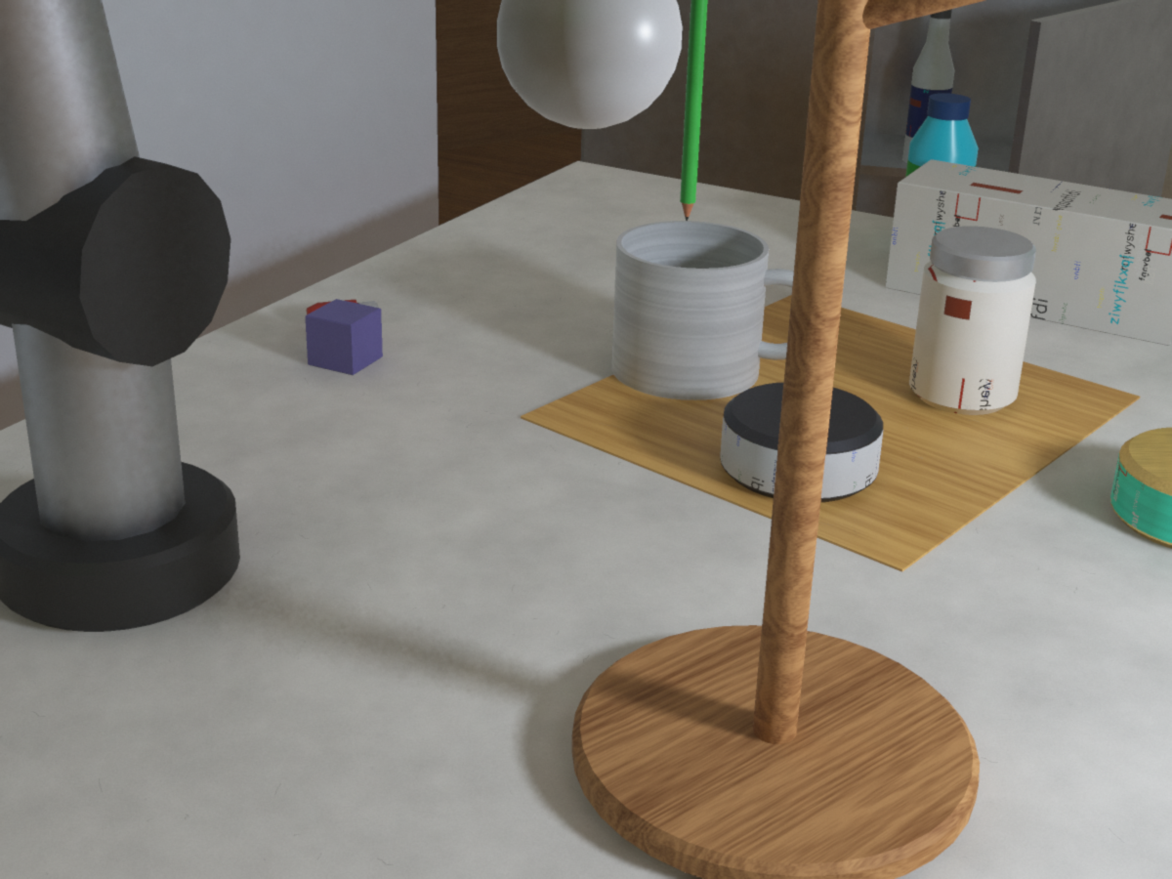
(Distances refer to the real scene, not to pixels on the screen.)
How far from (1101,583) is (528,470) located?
29.8 cm

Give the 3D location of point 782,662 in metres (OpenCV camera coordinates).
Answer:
(0.074, 0.084, 0.587)

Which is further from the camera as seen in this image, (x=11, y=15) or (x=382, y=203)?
(x=382, y=203)

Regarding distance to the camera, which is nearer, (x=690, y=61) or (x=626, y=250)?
(x=690, y=61)

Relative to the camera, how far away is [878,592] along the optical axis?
735 mm

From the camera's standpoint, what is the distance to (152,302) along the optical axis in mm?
643

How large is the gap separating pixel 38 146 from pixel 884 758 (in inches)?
15.87

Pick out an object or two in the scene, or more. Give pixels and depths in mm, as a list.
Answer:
- jar (973, 319): 884 mm
- mug (691, 309): 898 mm

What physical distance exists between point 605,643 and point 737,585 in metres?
0.082

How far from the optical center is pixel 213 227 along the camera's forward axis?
663 mm

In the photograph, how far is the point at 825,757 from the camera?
59.7 centimetres

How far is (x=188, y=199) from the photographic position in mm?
647

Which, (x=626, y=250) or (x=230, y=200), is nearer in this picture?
(x=626, y=250)

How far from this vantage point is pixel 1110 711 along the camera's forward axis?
0.653 metres

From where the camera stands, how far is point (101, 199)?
0.609 meters

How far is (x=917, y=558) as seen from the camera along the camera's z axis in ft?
2.499

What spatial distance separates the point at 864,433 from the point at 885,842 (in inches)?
11.62

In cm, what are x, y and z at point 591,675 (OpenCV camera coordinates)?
(0.2, 10.1, 66.7)
